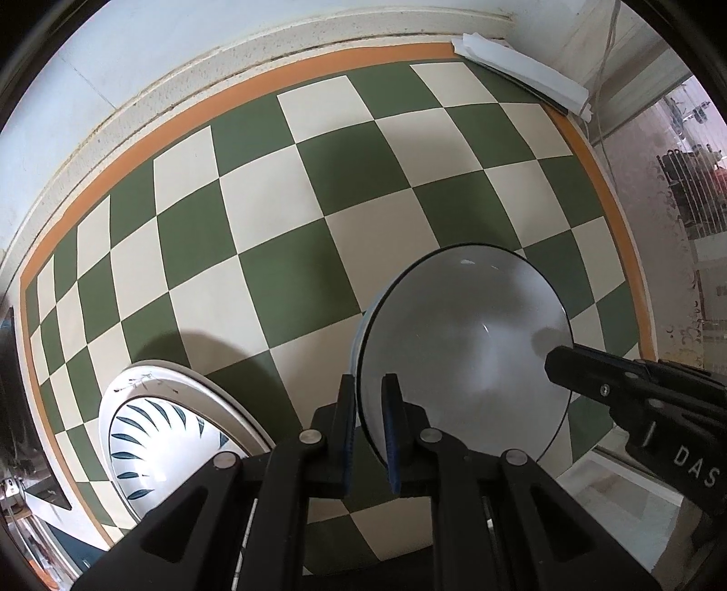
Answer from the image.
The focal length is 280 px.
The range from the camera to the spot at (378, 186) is 207 millimetres.
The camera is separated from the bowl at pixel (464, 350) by 145 millimetres.
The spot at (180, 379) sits 153 millimetres from the camera.
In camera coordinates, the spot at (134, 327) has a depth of 191 millimetres.
